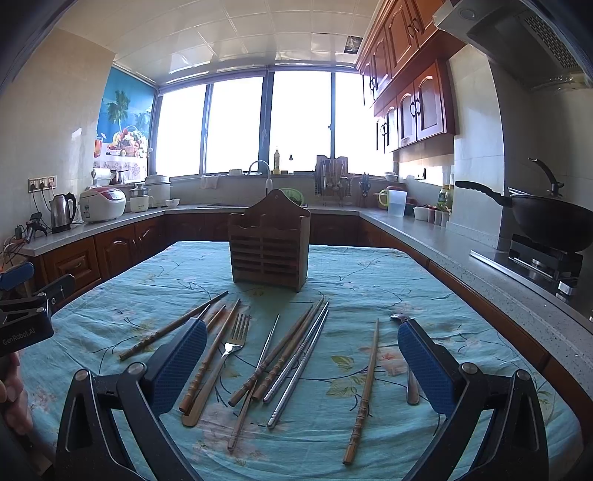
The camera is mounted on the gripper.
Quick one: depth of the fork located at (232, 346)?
25.5 cm
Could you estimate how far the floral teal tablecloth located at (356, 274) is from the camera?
50.6 cm
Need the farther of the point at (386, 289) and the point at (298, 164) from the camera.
The point at (298, 164)
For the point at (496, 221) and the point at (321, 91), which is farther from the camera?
The point at (321, 91)
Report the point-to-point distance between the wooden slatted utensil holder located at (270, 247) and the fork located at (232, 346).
20.5 cm
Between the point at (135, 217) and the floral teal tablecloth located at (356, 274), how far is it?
139.7 cm
